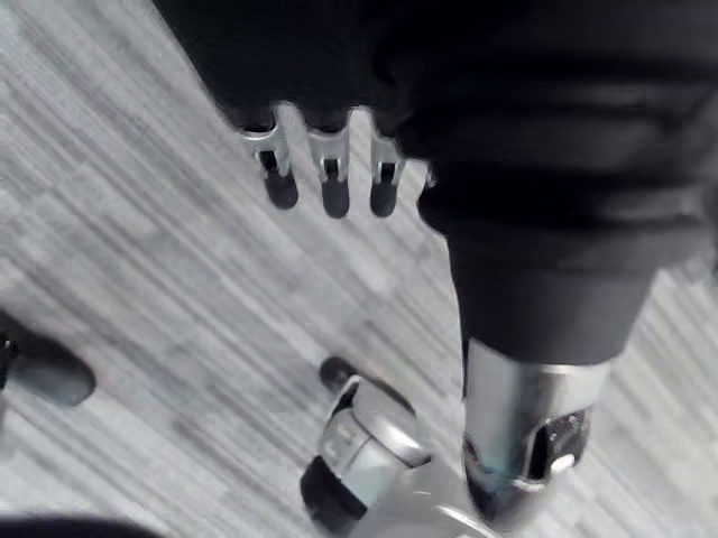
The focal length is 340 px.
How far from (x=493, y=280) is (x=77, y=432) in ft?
2.50

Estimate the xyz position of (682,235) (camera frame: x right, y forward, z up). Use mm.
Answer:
(59, 64, 8)

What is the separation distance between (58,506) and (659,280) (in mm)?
1290

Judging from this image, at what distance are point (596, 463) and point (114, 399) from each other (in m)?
1.05

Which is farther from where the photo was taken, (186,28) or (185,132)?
(185,132)

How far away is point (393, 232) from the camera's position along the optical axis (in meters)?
0.62

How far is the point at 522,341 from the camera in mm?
85

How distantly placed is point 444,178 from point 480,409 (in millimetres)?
71

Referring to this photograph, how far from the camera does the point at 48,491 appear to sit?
0.59 meters

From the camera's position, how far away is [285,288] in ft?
2.03

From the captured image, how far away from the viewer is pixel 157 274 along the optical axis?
1.912 feet

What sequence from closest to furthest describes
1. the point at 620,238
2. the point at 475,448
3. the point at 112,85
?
1. the point at 620,238
2. the point at 475,448
3. the point at 112,85

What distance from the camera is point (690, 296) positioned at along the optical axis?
0.81m

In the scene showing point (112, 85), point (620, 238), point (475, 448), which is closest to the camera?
point (620, 238)

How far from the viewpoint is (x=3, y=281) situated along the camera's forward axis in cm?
53.8

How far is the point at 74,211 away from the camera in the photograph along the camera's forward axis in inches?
21.74

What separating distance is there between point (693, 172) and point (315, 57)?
74 mm

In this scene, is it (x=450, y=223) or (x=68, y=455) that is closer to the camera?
(x=450, y=223)

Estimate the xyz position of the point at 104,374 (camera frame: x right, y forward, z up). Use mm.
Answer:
(-449, 579, -162)

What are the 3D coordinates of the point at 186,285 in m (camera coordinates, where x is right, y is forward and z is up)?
(-0.318, 0.593, -0.010)

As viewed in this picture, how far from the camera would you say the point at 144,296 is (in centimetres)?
58.2

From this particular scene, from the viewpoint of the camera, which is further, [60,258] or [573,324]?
[60,258]

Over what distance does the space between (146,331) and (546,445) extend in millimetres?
660
